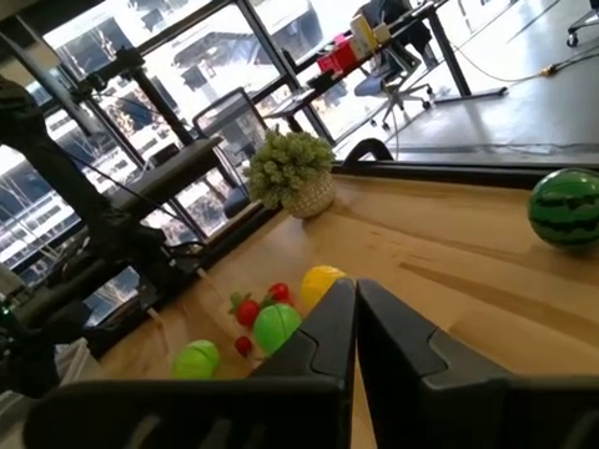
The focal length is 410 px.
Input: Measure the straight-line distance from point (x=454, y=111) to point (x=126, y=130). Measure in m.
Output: ~2.73m.
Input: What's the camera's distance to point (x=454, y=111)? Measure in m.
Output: ~3.38m.
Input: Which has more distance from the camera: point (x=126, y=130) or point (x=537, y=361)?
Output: Point (x=126, y=130).
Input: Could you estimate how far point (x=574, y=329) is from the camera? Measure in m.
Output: ~0.26m.
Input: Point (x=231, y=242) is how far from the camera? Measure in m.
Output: ~0.79m.
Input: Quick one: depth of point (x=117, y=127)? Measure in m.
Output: ~3.35m.
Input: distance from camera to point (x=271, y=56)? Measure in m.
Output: ~3.66m.
